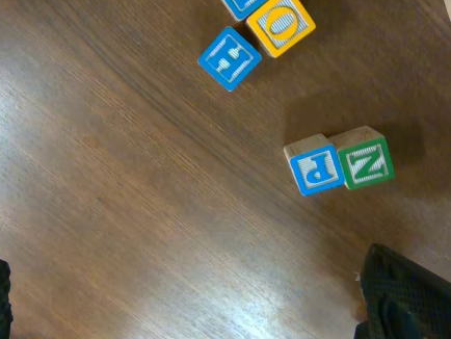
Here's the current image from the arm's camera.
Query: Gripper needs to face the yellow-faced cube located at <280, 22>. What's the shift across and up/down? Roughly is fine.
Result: Jog 6 centimeters to the right and 5 centimeters up.
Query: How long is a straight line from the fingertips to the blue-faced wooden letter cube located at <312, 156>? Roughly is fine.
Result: Around 16 centimeters, I'd say.
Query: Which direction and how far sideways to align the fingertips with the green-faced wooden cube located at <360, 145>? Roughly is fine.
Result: 12 centimeters to the right to line up with the green-faced wooden cube located at <360, 145>.
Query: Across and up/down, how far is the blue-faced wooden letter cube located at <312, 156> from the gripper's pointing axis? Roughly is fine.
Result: The in-plane displacement from the gripper axis to the blue-faced wooden letter cube located at <312, 156> amounts to 9 centimeters to the right and 3 centimeters down.
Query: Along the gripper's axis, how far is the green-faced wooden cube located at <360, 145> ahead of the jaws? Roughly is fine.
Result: About 13 centimeters.
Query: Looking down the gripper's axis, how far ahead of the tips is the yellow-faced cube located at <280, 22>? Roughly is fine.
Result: It's 15 centimeters.
